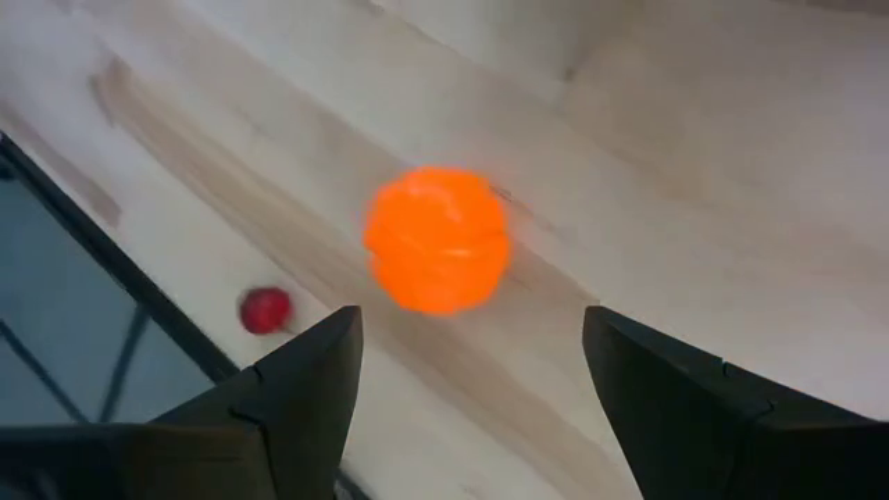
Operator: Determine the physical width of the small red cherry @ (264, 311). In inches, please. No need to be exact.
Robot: 1
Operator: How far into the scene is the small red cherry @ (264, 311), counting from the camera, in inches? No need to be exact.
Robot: 8
